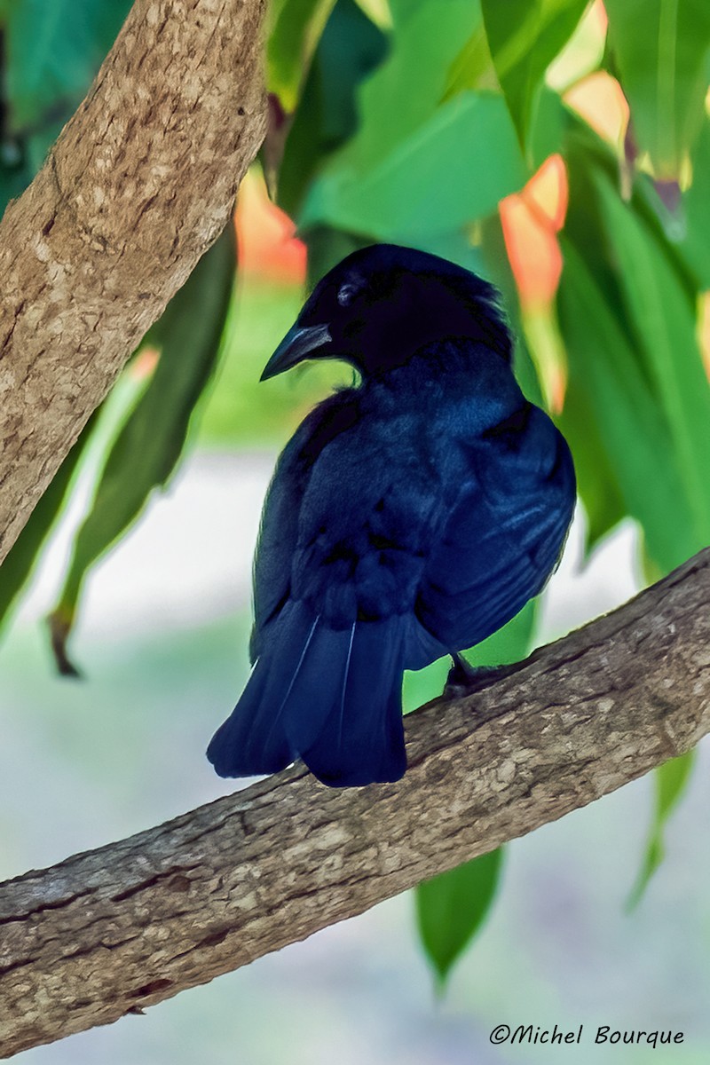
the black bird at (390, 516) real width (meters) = 0.085
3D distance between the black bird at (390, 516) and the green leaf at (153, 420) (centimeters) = 19.4
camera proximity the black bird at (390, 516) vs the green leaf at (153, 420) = black bird
